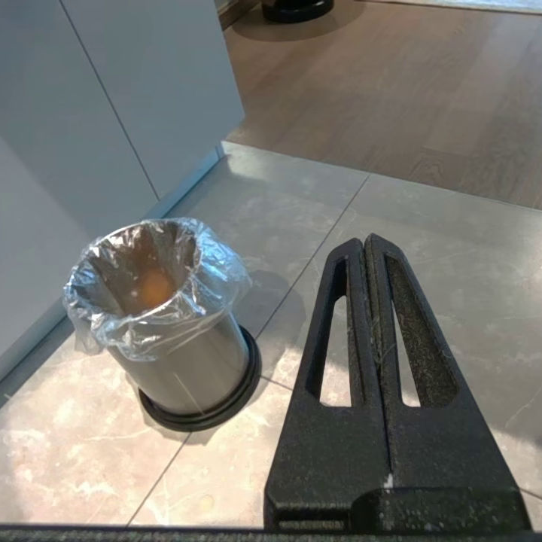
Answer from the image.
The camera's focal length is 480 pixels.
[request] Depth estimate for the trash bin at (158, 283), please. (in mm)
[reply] 775 millimetres
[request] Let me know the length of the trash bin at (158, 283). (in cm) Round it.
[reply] 36 centimetres
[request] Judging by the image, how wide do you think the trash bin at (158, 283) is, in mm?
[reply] 230 millimetres
